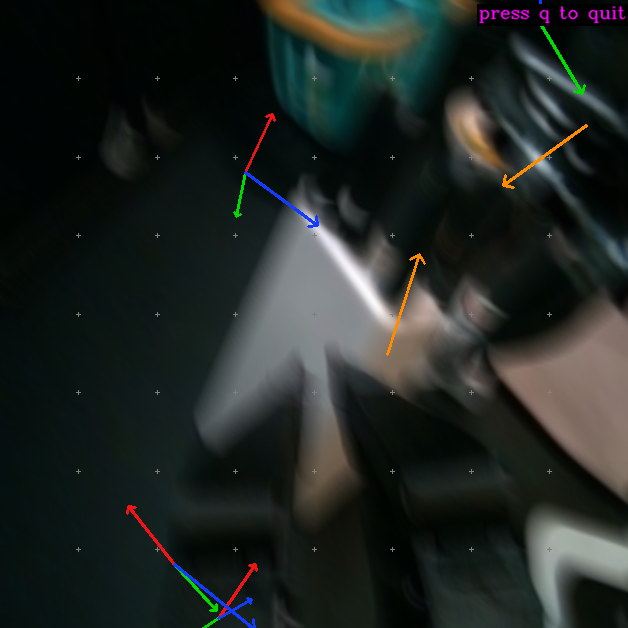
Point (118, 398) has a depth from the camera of 11.0 inches.
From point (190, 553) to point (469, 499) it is 2.0 inches.
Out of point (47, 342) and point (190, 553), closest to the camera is point (190, 553).
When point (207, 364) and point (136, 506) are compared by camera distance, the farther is point (207, 364).
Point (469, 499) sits 2.8 inches from the camera.
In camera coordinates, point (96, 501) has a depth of 9.6 inches.
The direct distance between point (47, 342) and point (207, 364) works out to 4.9 inches.
